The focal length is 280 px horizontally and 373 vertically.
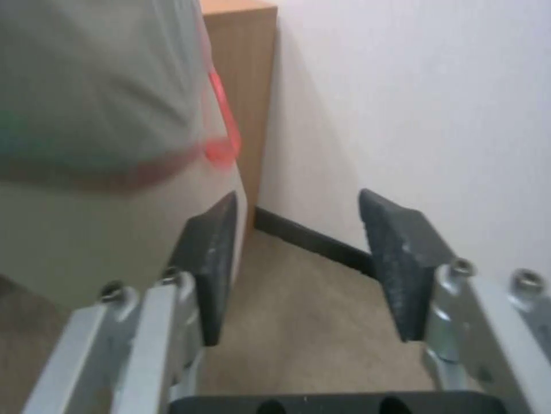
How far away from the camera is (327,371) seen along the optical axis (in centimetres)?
58.0

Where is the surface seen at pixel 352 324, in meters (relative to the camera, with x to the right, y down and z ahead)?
(0.187, 0.215, 0.670)

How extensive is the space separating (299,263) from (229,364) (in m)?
0.29

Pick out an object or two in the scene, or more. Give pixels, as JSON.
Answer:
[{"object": "trash can", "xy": [123, 241]}]

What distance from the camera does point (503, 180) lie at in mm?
570

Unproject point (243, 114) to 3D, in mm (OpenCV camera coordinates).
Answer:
(-62, -132, 531)

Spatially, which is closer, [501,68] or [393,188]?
[501,68]

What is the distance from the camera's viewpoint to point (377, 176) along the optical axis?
25.98 inches

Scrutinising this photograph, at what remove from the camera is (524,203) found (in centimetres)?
57.7

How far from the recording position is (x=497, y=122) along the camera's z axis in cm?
53.7

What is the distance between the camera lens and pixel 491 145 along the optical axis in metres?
0.55

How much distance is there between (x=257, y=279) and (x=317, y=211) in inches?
8.22

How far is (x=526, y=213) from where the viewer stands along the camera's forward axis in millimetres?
586

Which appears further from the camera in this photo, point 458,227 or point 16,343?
point 458,227

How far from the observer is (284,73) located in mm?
640

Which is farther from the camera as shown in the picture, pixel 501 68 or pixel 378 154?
pixel 378 154

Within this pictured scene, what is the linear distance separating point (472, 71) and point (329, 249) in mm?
441

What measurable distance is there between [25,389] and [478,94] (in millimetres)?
904
